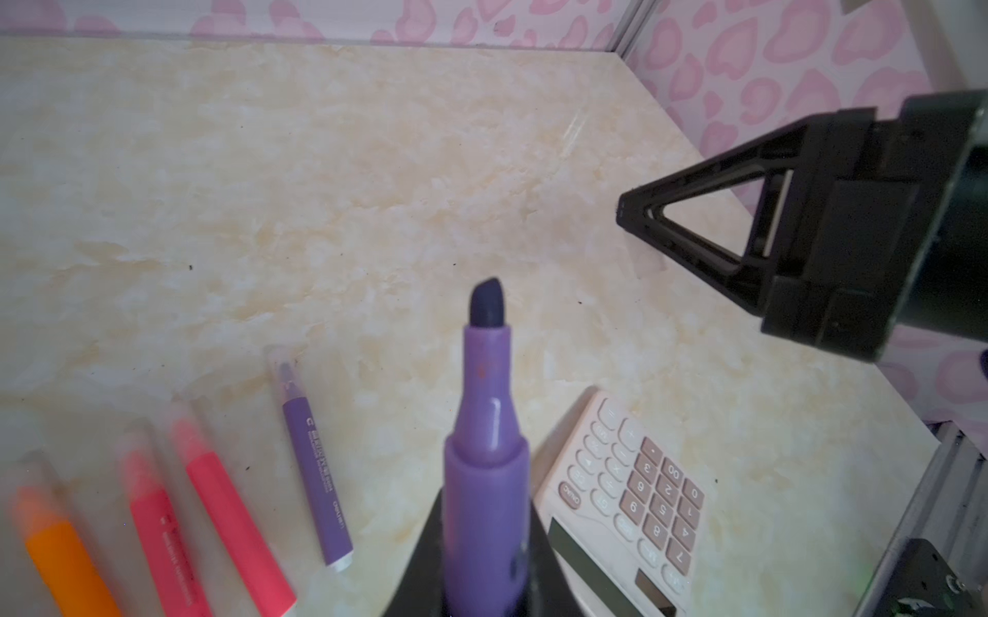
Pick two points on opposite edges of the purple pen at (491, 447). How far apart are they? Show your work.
Actual span: about 1.4 cm
Endpoints: (444, 447), (528, 448)
Span in the image = sqrt((528 - 444)^2 + (448 - 447)^2) = 84 px
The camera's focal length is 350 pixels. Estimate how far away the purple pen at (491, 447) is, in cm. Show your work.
Depth = focal length * actual span / span in the image = 350 * 1.4 / 84 = 5.8 cm
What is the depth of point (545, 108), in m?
0.48
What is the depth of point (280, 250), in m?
0.28
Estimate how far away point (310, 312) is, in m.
0.27
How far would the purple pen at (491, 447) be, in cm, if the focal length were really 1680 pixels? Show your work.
Depth = focal length * actual span / span in the image = 1680 * 1.4 / 84 = 28.0 cm
